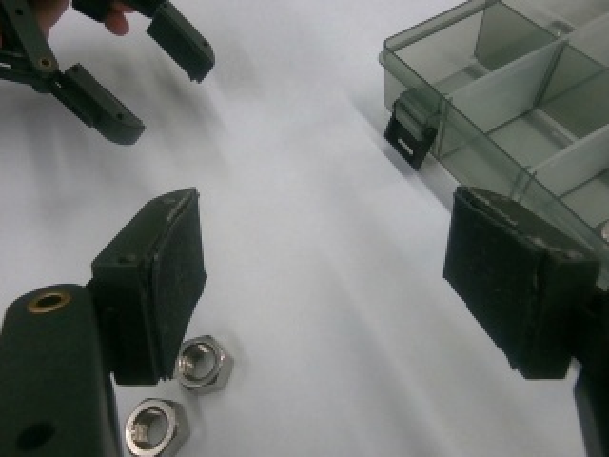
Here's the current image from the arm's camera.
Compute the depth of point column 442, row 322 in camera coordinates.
17.2 centimeters
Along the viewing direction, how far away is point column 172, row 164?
24.1 centimeters
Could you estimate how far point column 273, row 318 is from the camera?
18.3 centimeters
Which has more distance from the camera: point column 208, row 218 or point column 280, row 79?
point column 280, row 79
